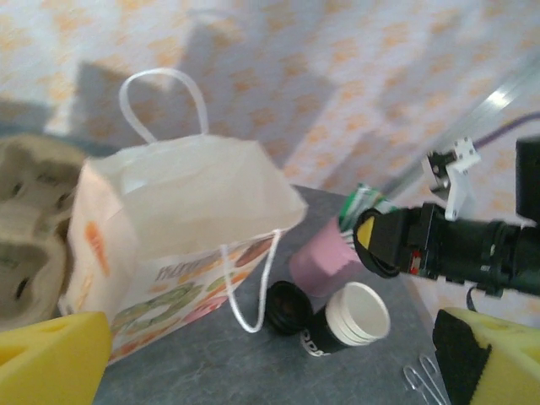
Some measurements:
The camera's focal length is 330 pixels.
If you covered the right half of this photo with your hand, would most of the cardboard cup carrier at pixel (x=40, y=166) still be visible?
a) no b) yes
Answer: b) yes
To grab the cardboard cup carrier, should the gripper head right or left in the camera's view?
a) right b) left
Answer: b) left
